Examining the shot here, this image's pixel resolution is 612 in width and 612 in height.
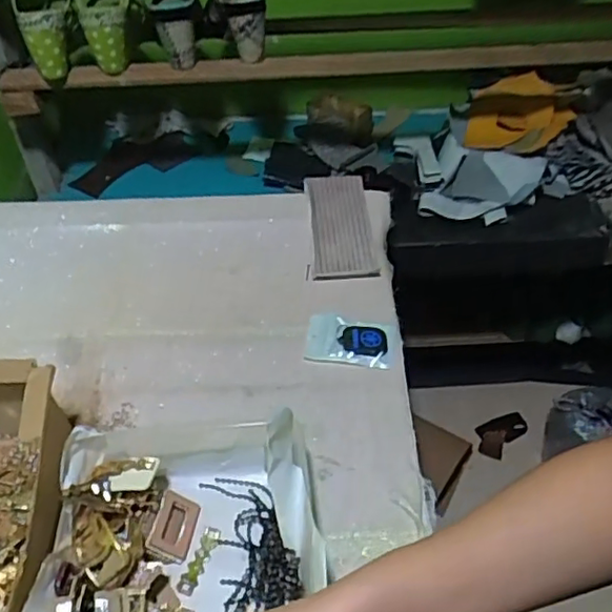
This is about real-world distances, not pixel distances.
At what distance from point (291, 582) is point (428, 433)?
2.818 ft

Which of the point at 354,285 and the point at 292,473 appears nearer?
the point at 292,473

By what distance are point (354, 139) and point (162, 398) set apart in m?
0.68

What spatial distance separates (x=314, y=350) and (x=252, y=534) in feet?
0.70

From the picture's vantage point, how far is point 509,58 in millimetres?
893

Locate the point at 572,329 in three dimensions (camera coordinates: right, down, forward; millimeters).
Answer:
(536, 48, 1284)

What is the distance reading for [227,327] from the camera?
2.428 ft

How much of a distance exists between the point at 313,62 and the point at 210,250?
12.50 inches

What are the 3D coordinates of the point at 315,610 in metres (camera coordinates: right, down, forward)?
(0.005, 0.154, 0.323)

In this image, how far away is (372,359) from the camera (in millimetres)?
681

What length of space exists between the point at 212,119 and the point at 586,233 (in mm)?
724

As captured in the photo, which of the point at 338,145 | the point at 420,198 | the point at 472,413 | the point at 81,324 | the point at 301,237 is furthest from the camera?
the point at 472,413

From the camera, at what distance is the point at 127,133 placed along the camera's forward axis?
4.024 ft

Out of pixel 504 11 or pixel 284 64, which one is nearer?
pixel 284 64

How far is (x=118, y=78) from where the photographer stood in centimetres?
91.4

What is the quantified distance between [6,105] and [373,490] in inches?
30.27

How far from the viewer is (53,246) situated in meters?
0.81

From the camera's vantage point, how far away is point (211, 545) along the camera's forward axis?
54.9 cm

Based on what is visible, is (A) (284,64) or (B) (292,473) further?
(A) (284,64)

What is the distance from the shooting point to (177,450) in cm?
59.1

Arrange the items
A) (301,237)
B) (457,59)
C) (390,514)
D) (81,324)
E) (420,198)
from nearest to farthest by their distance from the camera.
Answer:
(390,514) < (81,324) < (301,237) < (457,59) < (420,198)

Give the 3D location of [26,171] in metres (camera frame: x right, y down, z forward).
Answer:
(-0.467, -0.224, 1.069)

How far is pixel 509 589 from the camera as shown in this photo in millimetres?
343
